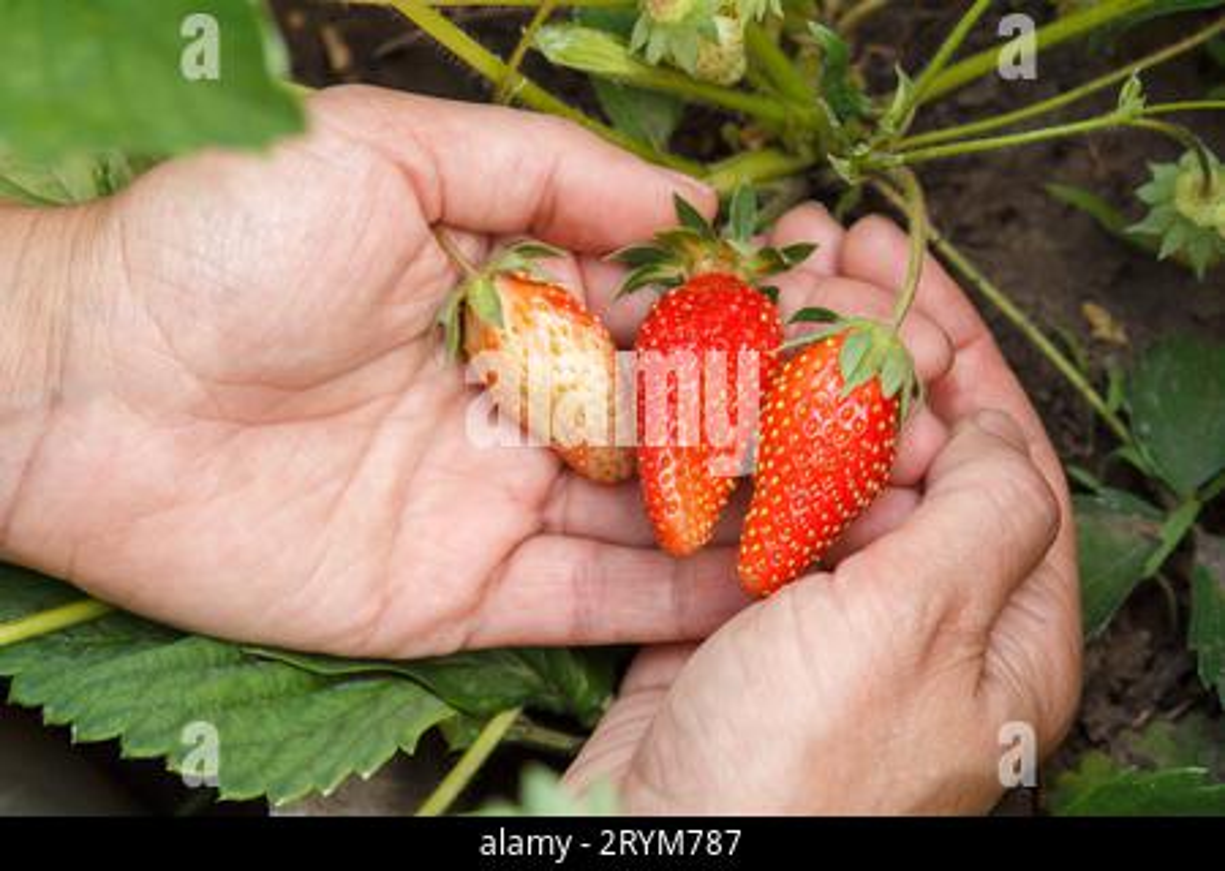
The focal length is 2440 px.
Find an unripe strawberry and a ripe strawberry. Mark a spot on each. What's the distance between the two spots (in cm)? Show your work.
Unripe strawberry: at (545, 363), depth ≈ 37.3 cm
Ripe strawberry: at (700, 366), depth ≈ 36.8 cm
Difference across the image ≈ 2.4 cm
Depth difference = 37.3 - 36.8 = 0.5 cm
Straight-line distance = √(difference across the image² + depth difference²) = √(2.4² + 0.5²) = 2.5 cm
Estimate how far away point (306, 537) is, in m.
0.379
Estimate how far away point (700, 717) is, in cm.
34.0
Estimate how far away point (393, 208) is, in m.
0.364
